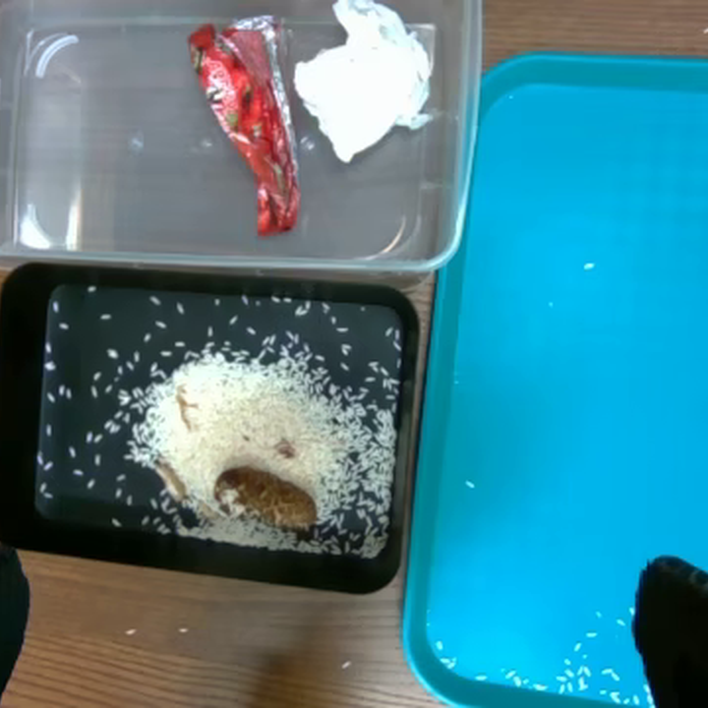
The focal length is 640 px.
Operator: 0.9 m forward along the gripper axis — would that still leave it short of the red wrapper? True or false?
Robot: False
Operator: Across and up/down, how far is the red wrapper from where the TCP is pointing? I need it in meters.
Robot: For the TCP to aim directly at the red wrapper, the required in-plane correction is 0.062 m left and 0.065 m up.
Operator: right of the claw: the black tray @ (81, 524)? True or false?
Robot: False
Operator: How far is the black tray in front of your fingers, counting only the direction they point? I need it in meters.
Robot: For the fingertips to be even with the black tray, the arm must advance 0.274 m.
